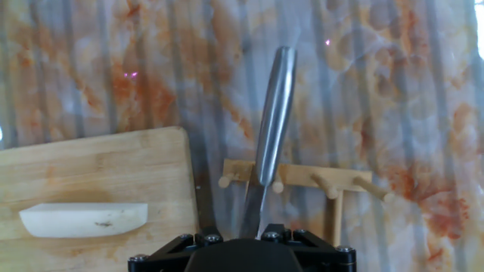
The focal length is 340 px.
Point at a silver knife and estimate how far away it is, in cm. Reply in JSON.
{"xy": [276, 112], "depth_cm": 28.3}
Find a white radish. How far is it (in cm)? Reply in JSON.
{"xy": [53, 220], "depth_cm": 34.2}
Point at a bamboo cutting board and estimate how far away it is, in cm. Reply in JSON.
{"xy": [126, 167], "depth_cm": 37.2}
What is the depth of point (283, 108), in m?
0.28
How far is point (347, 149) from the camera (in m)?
0.37
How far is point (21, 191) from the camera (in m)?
0.38
